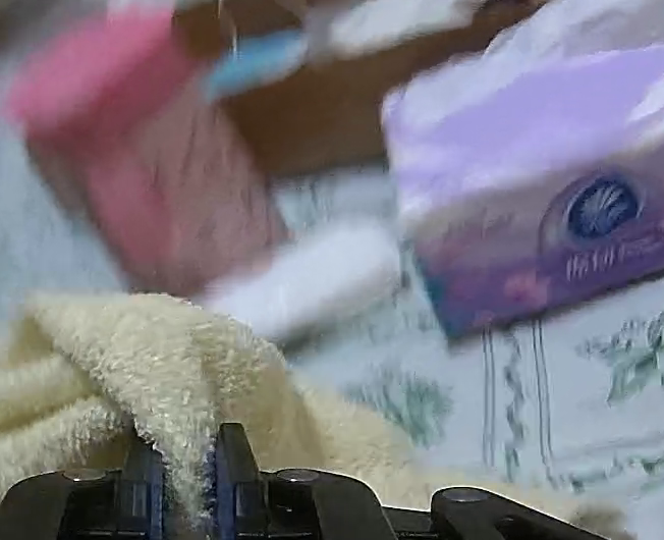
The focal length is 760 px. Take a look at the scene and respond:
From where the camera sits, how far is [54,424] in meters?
0.126

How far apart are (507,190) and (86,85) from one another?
16.2 cm

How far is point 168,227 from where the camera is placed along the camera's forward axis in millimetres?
310

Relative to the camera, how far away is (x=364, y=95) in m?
0.373

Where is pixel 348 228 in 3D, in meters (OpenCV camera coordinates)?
(0.007, -0.018, 0.327)

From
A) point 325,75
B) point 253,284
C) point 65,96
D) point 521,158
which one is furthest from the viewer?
point 325,75

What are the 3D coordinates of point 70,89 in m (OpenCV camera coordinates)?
(-0.099, -0.070, 0.276)

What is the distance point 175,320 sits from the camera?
0.130 meters

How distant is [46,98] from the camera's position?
277mm

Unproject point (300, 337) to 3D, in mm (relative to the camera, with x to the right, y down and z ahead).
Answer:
(-13, 28, 316)

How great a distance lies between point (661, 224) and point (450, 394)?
95 millimetres

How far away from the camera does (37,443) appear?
0.409 feet

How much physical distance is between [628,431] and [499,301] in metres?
0.072

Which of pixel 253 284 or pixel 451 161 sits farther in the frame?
pixel 253 284

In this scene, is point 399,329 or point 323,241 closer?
point 399,329

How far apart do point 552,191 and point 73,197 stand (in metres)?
0.205

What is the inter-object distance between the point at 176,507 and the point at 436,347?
0.177 meters

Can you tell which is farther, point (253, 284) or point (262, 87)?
point (262, 87)

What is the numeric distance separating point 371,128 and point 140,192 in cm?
13.8

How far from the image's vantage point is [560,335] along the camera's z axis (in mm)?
258

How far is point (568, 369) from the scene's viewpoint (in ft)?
0.805

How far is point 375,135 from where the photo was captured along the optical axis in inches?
15.31

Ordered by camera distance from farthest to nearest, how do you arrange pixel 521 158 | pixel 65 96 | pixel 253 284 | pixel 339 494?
pixel 253 284 > pixel 65 96 > pixel 521 158 > pixel 339 494
